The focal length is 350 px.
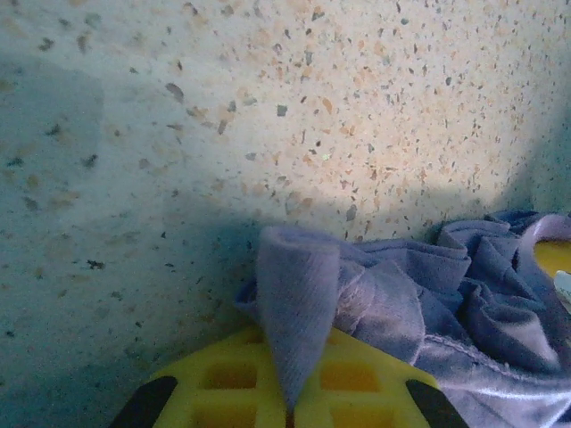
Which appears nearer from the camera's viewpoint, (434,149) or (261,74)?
(261,74)

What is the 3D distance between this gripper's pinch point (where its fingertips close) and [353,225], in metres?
0.039

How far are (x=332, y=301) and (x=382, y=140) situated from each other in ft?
0.197

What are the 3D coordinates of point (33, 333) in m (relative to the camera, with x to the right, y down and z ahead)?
(-0.044, 0.021, 0.060)

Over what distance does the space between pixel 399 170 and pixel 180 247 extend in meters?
0.076

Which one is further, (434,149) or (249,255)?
(434,149)

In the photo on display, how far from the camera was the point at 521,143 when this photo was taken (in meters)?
0.170

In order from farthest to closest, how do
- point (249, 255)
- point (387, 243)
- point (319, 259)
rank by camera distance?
1. point (387, 243)
2. point (249, 255)
3. point (319, 259)

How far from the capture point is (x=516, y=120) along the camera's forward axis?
0.162 metres

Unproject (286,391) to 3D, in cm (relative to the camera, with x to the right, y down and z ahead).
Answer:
(0.0, 3.2, 6.3)

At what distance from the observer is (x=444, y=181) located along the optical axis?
0.438 ft

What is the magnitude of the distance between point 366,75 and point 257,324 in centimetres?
7.4

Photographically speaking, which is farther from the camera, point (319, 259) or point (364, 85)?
point (364, 85)

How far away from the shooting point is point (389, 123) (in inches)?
4.22

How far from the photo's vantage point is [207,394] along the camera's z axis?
59mm

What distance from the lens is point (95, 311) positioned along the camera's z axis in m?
0.066

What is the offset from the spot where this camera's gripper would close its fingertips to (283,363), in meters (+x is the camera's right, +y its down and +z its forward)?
(-0.002, -0.005, -0.026)

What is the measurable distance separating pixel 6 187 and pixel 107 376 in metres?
0.041

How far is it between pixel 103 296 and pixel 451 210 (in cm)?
12.8

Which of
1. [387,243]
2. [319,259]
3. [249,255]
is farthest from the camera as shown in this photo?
[387,243]

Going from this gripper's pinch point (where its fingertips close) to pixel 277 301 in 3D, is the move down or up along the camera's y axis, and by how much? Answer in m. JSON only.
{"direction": "up", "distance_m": 0.018}

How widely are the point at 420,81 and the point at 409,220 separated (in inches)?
1.86

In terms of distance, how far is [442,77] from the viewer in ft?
0.391

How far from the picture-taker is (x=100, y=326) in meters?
0.067

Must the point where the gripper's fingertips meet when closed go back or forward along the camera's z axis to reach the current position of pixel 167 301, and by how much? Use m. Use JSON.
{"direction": "back", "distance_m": 0.019}

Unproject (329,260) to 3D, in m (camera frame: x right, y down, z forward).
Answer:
(0.008, 0.009, 0.063)

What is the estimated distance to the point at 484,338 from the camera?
0.396ft
